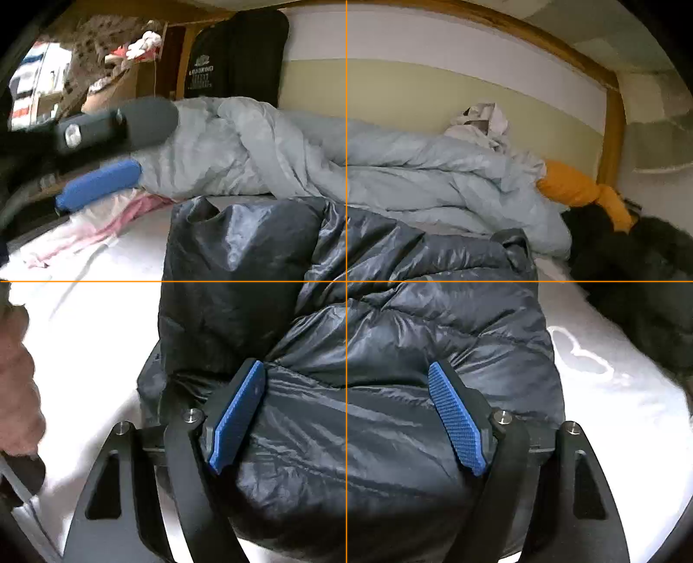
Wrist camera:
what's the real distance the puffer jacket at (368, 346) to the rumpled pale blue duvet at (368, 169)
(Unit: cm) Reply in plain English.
The rumpled pale blue duvet at (368, 169) lies at a distance from the puffer jacket at (368, 346) of about 63 cm.
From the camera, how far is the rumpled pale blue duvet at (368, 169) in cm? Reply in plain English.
The depth of the rumpled pale blue duvet at (368, 169) is 64 cm.
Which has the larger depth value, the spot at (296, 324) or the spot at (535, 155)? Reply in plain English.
For the spot at (296, 324) versus the spot at (535, 155), the deeper object is the spot at (535, 155).
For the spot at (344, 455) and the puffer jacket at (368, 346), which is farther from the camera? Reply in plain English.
For the spot at (344, 455) versus the puffer jacket at (368, 346), the deeper object is the puffer jacket at (368, 346).
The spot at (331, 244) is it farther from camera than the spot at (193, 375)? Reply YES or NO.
YES
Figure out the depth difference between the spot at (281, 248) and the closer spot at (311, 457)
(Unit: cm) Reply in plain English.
The spot at (281, 248) is farther from the camera than the spot at (311, 457) by 4 cm.
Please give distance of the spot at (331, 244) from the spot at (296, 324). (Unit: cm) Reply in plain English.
The 3D distance between the spot at (331, 244) and the spot at (296, 324) comes to 4 cm.
